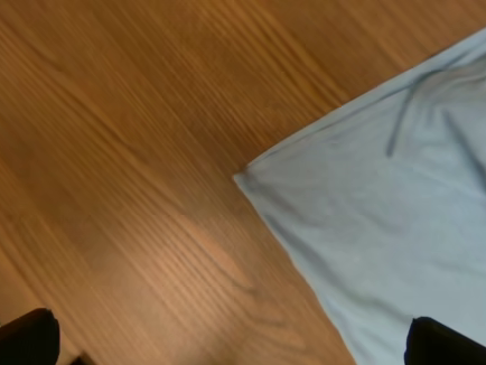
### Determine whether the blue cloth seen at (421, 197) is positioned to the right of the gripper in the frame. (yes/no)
Yes

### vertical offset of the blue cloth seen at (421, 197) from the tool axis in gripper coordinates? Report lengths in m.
down 0.05

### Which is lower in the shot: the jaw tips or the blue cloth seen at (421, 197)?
The jaw tips

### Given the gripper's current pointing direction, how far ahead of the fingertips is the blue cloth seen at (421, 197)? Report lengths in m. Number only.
0.18

